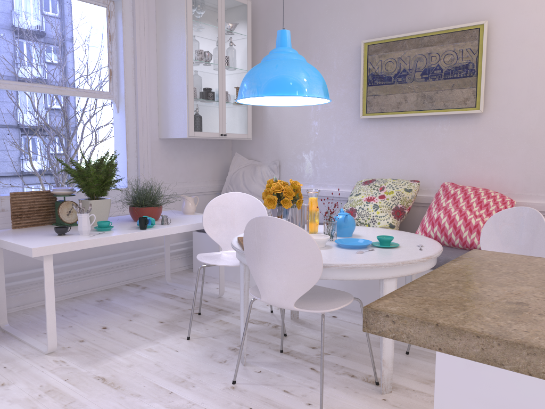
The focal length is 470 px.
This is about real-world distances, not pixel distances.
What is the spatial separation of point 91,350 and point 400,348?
1.76m

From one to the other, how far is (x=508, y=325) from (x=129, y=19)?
3.98 metres

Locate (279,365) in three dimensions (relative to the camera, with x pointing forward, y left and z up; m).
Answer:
(2.49, -0.04, -0.85)

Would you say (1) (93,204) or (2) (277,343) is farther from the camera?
(1) (93,204)

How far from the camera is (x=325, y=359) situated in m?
2.56

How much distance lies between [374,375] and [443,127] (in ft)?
6.83

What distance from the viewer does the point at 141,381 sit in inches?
90.7

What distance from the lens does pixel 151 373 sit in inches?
94.0

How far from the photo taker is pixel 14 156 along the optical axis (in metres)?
6.46

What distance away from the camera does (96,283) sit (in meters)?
3.83

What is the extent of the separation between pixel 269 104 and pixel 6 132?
4872 mm

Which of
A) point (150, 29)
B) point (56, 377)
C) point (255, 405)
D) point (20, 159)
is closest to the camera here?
point (255, 405)

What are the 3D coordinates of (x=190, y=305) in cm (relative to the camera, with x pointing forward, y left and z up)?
(345, 60, -74)

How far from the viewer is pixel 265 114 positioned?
15.3 feet

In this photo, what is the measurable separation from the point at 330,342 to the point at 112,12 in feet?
10.4

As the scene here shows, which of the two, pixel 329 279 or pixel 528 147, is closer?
pixel 329 279

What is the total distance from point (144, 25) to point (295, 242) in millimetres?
2921

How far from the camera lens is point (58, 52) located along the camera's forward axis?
11.9ft

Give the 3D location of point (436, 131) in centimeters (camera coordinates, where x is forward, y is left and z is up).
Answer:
(362, -125, 56)

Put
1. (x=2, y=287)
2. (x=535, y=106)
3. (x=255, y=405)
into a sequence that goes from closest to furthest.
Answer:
(x=255, y=405)
(x=2, y=287)
(x=535, y=106)

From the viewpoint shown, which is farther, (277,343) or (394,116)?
(394,116)

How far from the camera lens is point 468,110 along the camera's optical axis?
11.1 feet

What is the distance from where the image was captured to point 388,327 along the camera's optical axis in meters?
0.80
